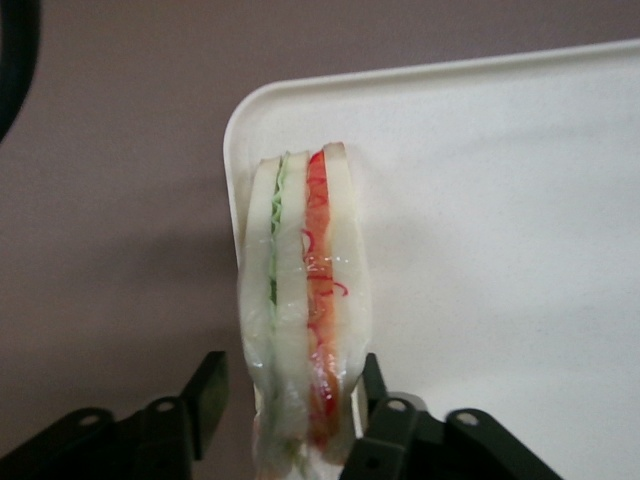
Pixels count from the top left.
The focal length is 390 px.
Prompt: Tell me how far into the scene the spot at pixel x=500, y=31 sits, measured from the camera. Measure in inches. Leave out the unit.
Response: 7.6

Prompt: Work out how far the spot at pixel x=485, y=283 is from the camera's viewpoint. Measure in inches. Leave out the unit.
Response: 8.3

Prompt: How far into the scene is the spot at pixel x=345, y=111, counting from the camera, in inches? Leave out the unit.
Response: 7.9

Prompt: how far away is the spot at pixel x=555, y=392 from the camera in this shot
Measure in inches. Leave out the unit.
Response: 8.6

Prompt: What distance separates the spot at pixel x=570, y=327 from the camera, in inches? Leave out the unit.
Response: 8.3

Prompt: How far is the spot at pixel x=309, y=163 from where the picture was taken, in inches? Leave out the unit.
Response: 6.8

Prompt: Tell me how far into the scene the spot at pixel x=350, y=146 sits, measured from the camera. Measure in inches. Leave out the unit.
Response: 8.1

Prompt: I'd like to know the distance between the spot at pixel x=309, y=163 and the spot at pixel x=345, y=111. Measure in inches. Leave out the unit.
Response: 1.9

